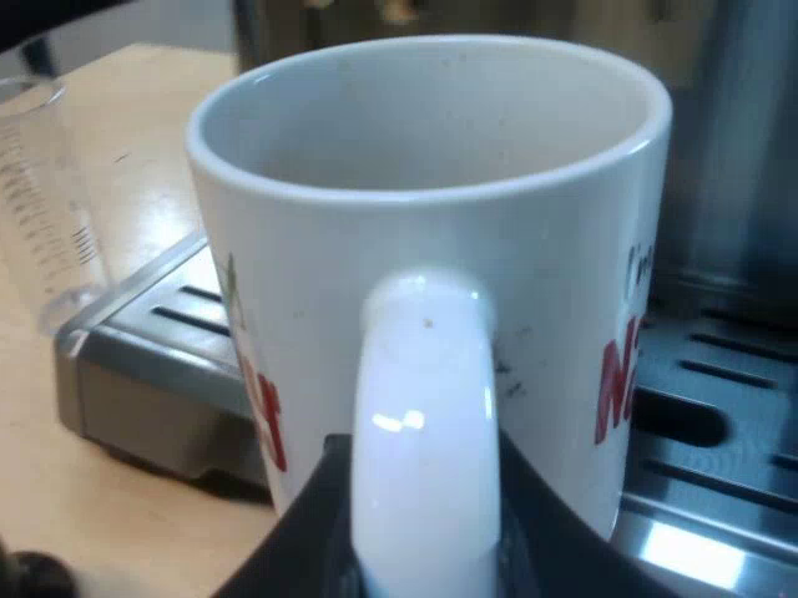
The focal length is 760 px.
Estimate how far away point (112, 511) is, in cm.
28.9
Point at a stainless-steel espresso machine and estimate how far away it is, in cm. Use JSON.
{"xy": [707, 520], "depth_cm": 20.3}
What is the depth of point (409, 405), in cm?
8.8
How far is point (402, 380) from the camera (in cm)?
9.1
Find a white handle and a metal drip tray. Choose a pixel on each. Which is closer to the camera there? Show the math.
White handle: at (425, 460), depth ≈ 8.5 cm
Metal drip tray: at (151, 386), depth ≈ 27.3 cm
Comparison: 8.5 < 27.3
Closer to the camera: white handle
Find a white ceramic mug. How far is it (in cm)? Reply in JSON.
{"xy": [430, 208], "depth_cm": 10.5}
